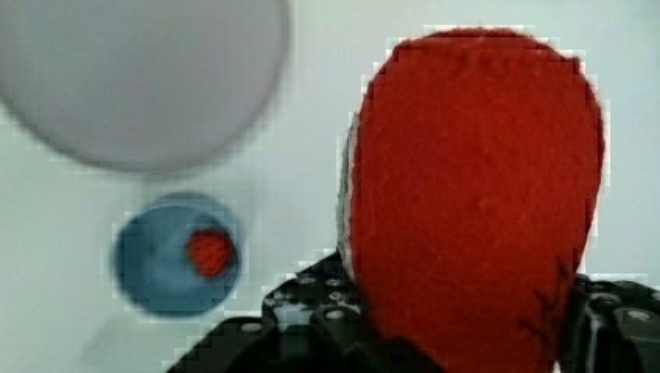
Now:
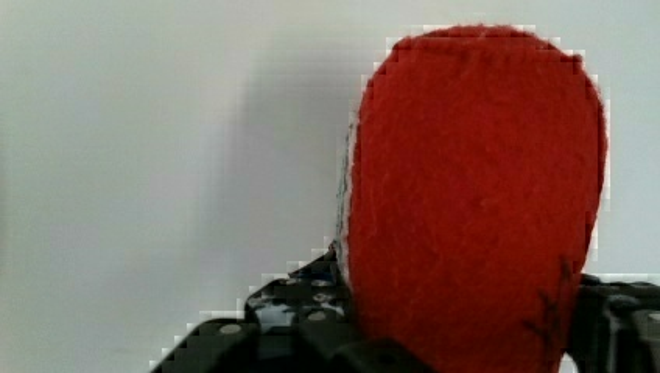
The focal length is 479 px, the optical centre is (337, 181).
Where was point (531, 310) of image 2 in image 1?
moved
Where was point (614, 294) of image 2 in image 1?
on the gripper
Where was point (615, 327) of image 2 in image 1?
on the gripper
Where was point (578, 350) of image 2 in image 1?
on the gripper
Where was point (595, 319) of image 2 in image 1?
on the gripper
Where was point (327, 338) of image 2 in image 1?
on the gripper
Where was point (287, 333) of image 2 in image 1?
on the gripper
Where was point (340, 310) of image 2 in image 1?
on the gripper
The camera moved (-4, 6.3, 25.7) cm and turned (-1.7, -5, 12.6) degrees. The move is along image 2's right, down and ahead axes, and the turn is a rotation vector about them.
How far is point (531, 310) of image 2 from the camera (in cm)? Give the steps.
In image 1: it moved, so can't triangulate
Depth by eye: about 12.2 cm
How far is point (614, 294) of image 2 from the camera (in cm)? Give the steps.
In image 1: it moves with the camera, so can't triangulate
Depth by eye: about 13.1 cm
